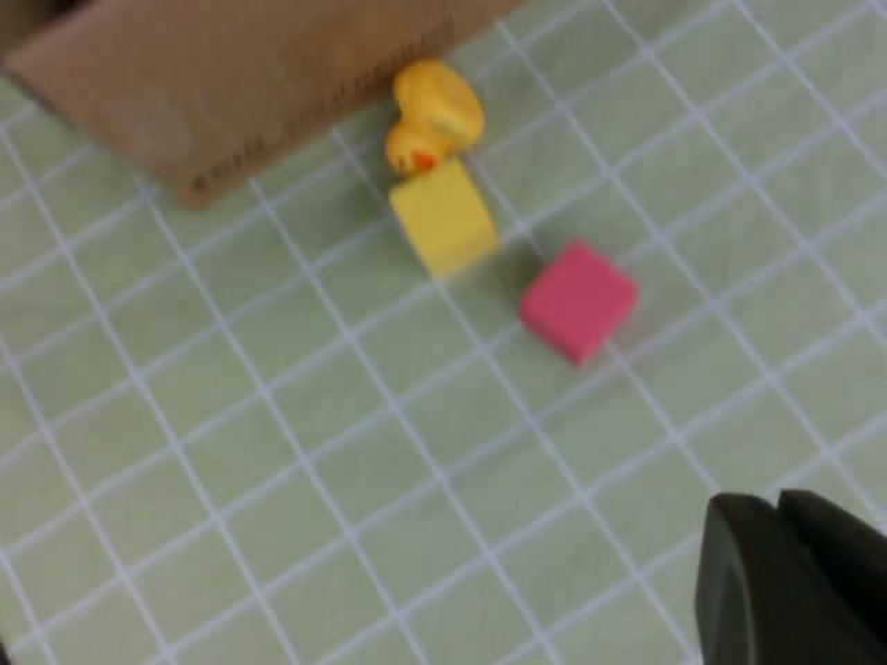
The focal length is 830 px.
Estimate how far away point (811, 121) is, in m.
0.41
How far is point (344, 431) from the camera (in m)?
0.40
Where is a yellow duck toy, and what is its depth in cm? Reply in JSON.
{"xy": [438, 125], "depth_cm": 38.3}
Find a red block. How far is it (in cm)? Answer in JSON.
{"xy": [580, 298], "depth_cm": 36.1}
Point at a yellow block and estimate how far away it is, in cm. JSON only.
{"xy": [438, 207], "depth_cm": 37.7}
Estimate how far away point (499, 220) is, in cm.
41.2
